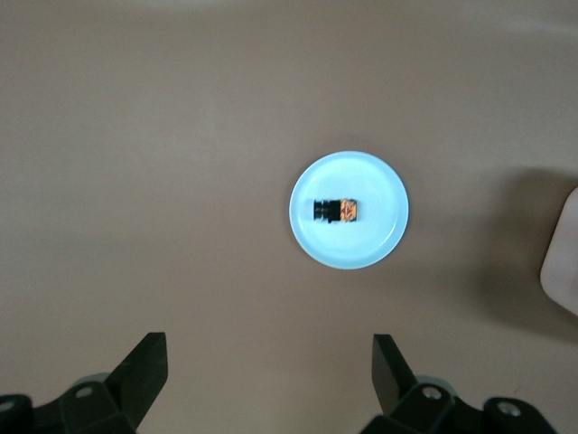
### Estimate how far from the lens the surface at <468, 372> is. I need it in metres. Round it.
about 0.58 metres

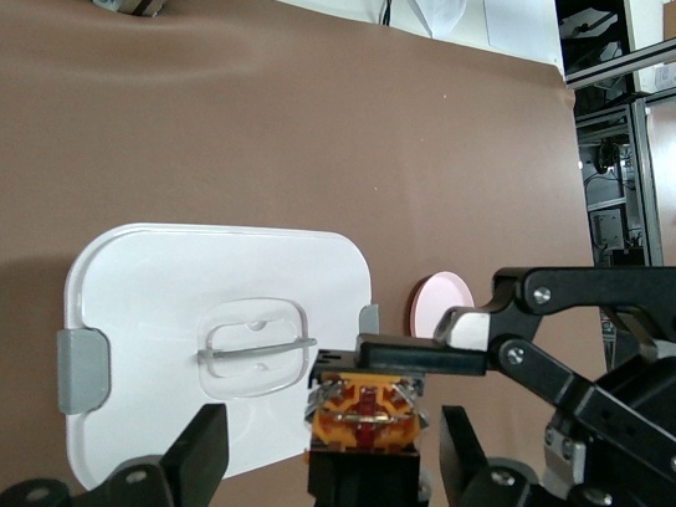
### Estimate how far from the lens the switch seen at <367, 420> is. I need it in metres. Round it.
about 0.16 metres

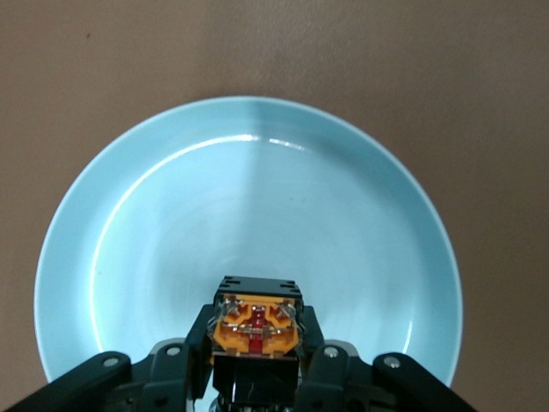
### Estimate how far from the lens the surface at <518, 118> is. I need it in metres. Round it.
about 0.16 metres

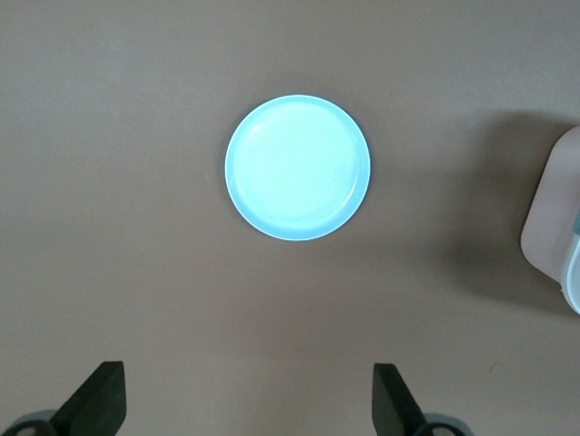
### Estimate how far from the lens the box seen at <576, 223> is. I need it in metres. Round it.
about 0.43 metres

